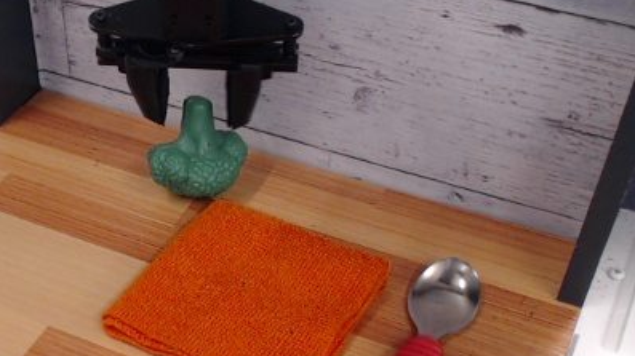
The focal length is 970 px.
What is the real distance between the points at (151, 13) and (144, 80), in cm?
3.4
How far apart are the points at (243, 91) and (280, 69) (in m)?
0.021
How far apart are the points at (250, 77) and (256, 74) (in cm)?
0.4
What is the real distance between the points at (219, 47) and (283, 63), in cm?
3.3
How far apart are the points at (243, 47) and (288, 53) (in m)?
0.023
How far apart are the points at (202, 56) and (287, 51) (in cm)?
4.2
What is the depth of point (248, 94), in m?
0.495
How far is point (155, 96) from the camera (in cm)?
50.3
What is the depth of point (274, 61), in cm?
48.4
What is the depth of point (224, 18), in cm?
47.2
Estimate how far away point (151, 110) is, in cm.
51.5
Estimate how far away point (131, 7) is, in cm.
47.8
